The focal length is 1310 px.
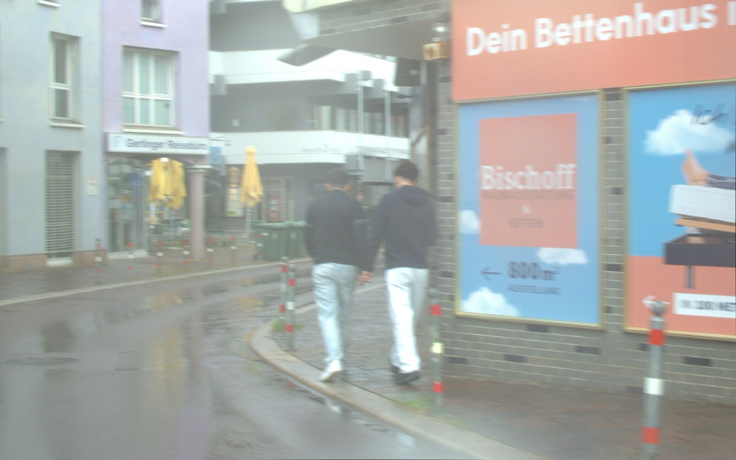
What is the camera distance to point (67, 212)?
1269 inches

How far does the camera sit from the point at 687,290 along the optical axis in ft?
31.5

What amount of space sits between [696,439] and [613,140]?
279cm

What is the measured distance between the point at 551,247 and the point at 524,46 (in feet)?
5.40

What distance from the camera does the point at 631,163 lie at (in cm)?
994

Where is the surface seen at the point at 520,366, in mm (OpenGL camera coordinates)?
(1278, -1156, -10825)

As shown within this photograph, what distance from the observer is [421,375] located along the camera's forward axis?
10.9 m

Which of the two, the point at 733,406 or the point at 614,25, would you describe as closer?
the point at 733,406

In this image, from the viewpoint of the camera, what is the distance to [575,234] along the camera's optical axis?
1039cm

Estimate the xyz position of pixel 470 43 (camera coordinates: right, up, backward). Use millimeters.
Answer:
(892, 1530, -11139)

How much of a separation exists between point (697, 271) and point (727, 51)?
1.59 meters

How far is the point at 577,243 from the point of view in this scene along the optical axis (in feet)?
34.0

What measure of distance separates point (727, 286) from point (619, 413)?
1186mm

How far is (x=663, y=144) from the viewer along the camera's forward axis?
973cm

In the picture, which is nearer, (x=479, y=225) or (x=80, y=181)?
(x=479, y=225)

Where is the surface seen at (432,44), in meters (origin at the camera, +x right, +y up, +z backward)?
(0.68, 1.81, -13.24)

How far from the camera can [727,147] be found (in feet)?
30.6

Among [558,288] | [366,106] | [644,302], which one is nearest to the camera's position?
[644,302]

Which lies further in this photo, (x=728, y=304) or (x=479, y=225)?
(x=479, y=225)

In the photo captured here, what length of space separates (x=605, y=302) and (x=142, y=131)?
1007 inches

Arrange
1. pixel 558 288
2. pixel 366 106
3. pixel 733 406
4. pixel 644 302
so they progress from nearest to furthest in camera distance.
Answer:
pixel 733 406, pixel 644 302, pixel 558 288, pixel 366 106

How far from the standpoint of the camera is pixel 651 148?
980cm

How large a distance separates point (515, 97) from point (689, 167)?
1802 millimetres
